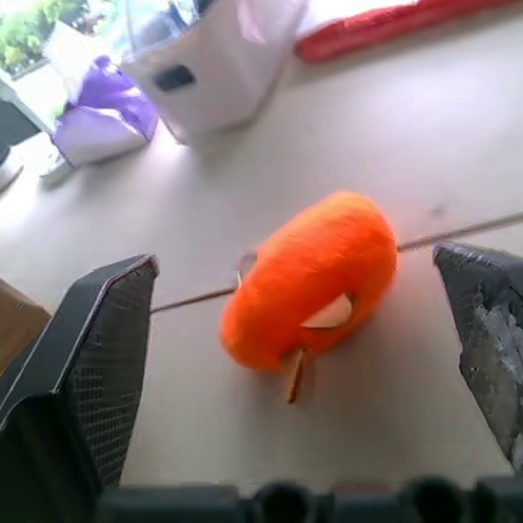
**Please work out how wide the orange toy seen at (x=313, y=274) is. I need it in m. A rough figure will do.**
0.05 m

**Report the depth value at the orange toy seen at (x=313, y=274). I need it in m. A rough figure will do.**
0.18 m

**So how long's the orange toy seen at (x=313, y=274)? I need it in m. A rough figure will do.**
0.09 m

